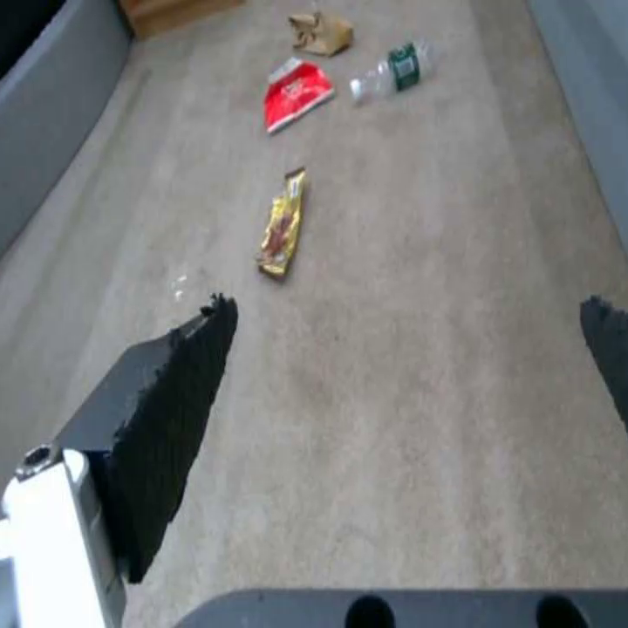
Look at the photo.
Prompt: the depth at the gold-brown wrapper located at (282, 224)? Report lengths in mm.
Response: 772 mm

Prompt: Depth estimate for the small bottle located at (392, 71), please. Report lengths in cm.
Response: 89.3 cm

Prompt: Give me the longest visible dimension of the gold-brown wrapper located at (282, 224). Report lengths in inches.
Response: 7.7 in

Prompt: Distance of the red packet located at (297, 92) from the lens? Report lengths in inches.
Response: 37.5 in

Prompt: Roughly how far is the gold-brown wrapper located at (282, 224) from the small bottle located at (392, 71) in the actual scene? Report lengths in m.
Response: 0.354 m

